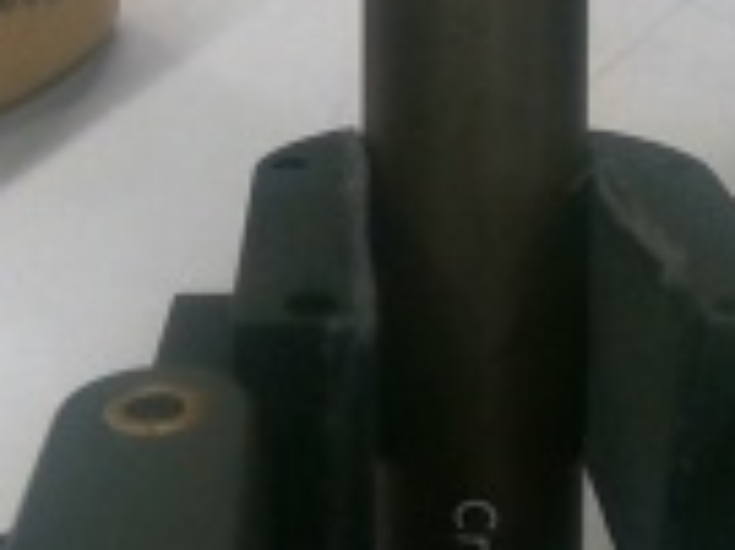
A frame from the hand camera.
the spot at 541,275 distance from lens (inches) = 3.8
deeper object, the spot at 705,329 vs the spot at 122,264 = spot at 122,264
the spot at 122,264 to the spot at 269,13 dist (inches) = 3.6
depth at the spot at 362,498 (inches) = 3.3
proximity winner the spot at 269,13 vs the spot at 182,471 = spot at 182,471
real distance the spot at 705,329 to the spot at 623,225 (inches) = 0.6
